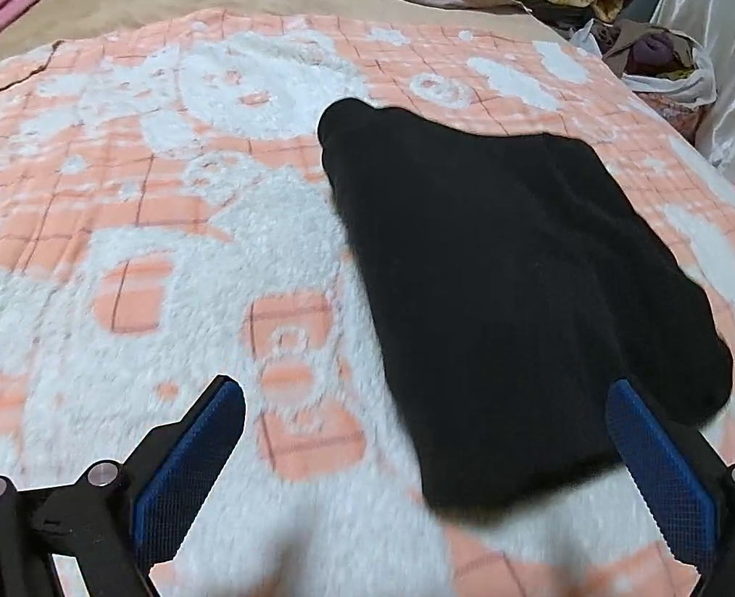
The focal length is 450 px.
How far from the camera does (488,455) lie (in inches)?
6.02

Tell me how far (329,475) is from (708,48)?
1.921 m

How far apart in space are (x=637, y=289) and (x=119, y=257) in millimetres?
291

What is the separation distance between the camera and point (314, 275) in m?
0.259

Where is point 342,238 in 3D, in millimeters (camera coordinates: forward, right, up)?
(281, -16, 38)

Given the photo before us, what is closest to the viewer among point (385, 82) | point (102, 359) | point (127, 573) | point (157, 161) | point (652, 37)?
point (127, 573)

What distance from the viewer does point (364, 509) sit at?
17.7cm

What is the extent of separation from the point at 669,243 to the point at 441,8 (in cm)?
59.7

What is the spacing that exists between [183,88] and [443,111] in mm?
254

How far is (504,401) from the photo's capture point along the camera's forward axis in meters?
0.161

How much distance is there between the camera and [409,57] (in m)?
0.477

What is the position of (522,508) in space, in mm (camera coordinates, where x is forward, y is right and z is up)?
(182, 69, -99)

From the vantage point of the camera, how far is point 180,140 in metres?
0.316

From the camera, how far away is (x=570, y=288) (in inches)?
7.74

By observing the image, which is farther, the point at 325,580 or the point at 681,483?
the point at 325,580

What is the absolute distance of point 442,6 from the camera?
2.182 ft

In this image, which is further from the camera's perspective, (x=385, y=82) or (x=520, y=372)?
(x=385, y=82)

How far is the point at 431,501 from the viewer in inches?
7.09

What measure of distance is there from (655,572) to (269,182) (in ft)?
1.118

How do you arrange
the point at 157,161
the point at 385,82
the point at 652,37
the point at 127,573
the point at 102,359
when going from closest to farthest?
the point at 127,573 < the point at 102,359 < the point at 157,161 < the point at 385,82 < the point at 652,37

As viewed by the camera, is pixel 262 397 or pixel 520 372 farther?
pixel 262 397

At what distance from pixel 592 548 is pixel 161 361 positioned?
230 mm

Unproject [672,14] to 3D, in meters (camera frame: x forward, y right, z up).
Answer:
(1.227, 1.219, 1.153)
